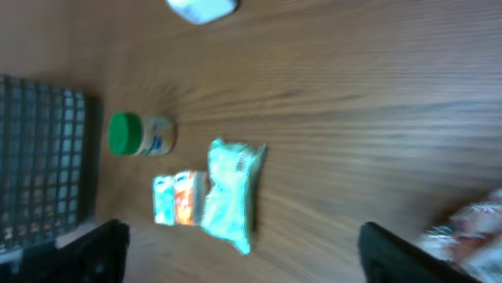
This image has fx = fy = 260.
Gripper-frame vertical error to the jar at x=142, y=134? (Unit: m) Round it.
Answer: down: 0.08 meters
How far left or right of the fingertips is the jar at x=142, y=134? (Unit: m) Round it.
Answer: left: 0.16 meters
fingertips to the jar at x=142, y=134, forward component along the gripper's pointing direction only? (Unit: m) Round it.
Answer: 0.27 meters
